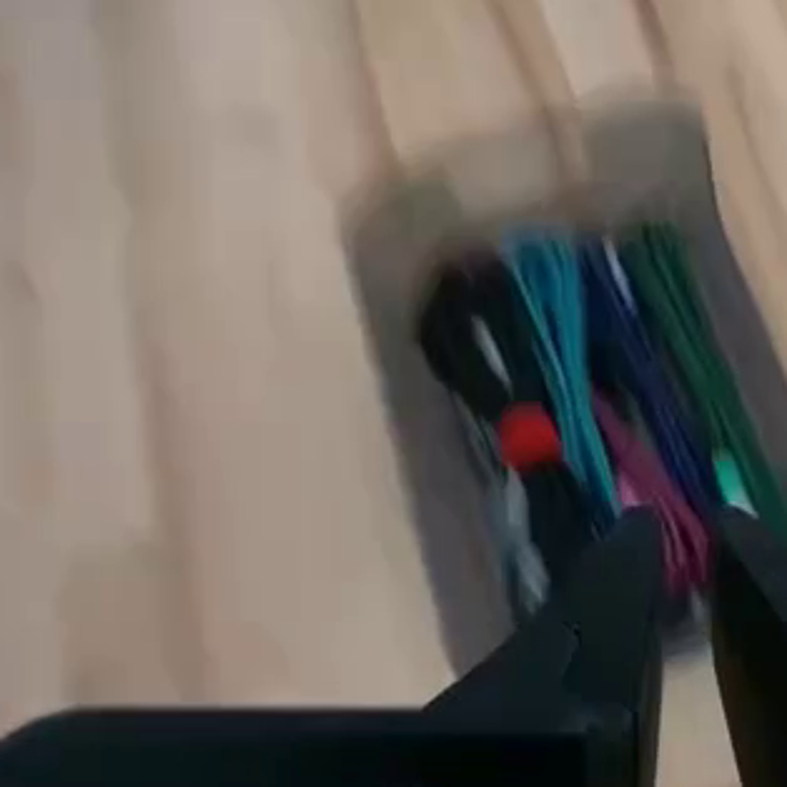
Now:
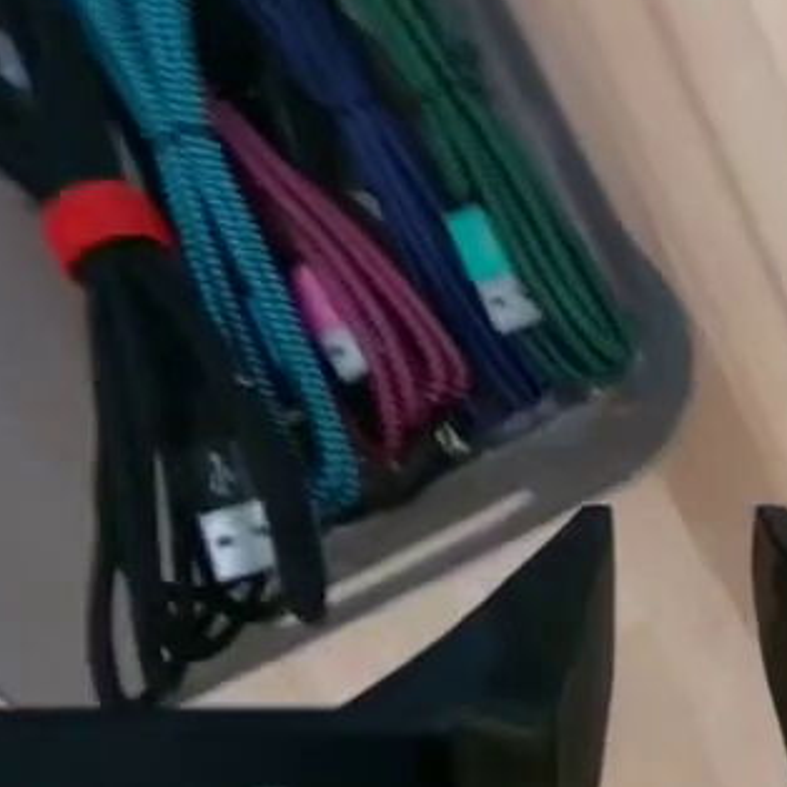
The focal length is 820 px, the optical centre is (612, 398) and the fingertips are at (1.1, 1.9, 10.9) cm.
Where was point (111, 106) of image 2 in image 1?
[540, 387]
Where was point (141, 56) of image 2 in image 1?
[558, 352]
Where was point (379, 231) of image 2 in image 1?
[664, 455]
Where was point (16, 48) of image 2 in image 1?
[496, 348]
